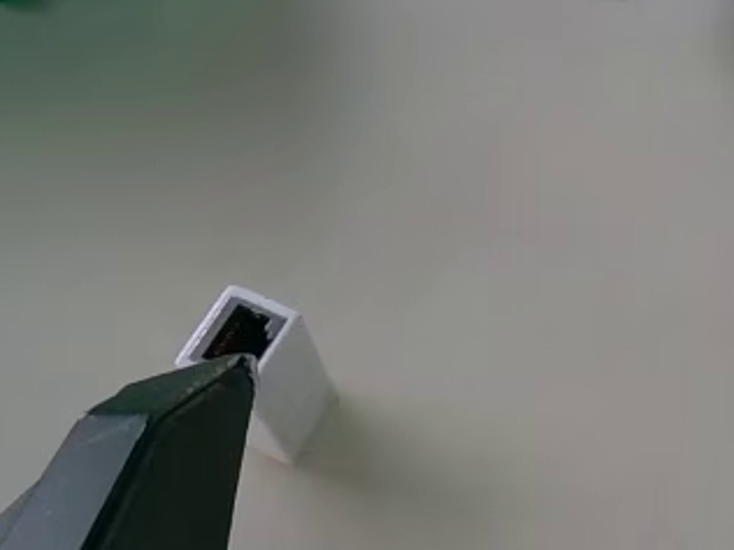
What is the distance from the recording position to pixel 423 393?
20.5 cm

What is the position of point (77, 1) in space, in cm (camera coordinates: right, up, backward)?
(-8.5, 8.1, -29.1)

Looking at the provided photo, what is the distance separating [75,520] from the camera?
0.226ft

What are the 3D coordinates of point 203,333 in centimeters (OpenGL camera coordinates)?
(-3.1, -1.1, -18.0)

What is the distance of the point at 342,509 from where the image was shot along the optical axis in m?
0.193

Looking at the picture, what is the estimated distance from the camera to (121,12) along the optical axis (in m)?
0.285

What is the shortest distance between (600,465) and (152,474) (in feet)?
0.437

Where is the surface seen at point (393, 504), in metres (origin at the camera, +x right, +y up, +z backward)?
(0.006, -0.049, -0.192)

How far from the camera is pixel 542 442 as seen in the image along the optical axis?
0.193 meters

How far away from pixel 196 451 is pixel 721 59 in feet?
0.677

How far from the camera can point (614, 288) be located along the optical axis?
0.211 meters

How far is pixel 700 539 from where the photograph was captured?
176 mm

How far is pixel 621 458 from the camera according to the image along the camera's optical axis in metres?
0.188

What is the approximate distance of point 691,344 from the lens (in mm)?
200
